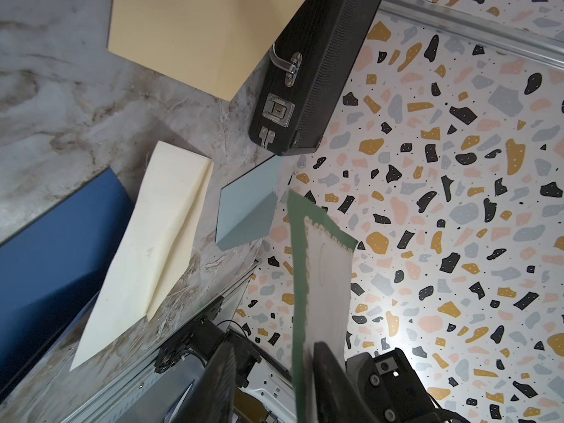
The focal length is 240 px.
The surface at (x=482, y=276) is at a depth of 62.4 cm.
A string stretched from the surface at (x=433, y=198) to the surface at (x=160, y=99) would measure 65.2 cm.
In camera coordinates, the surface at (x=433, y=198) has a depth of 62.3 cm.
